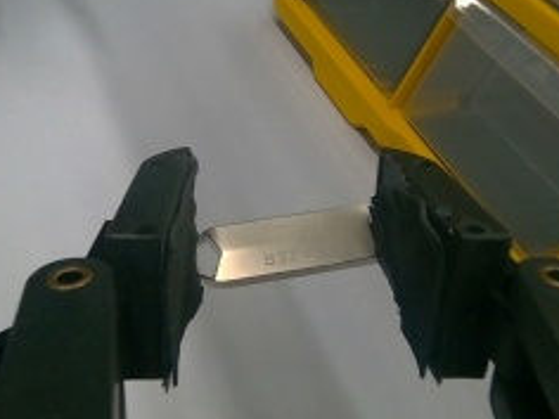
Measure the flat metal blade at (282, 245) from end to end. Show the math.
Real size ≈ 3.2 cm
Edge pixels: (198, 258), (371, 232)
Apparent size = √((371 − 198)² + (258 − 232)²) = 175 px
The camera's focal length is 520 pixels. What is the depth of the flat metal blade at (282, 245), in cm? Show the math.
Distance = focal length × real size / apparent size = 520 × 3.2 / 175 = 9.5 cm
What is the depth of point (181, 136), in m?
0.276
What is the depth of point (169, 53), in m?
0.325
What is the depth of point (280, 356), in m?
0.205
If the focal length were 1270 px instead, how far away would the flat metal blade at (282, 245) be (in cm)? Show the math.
Distance = focal length × real size / apparent size = 1270 × 3.2 / 175 = 23.2 cm
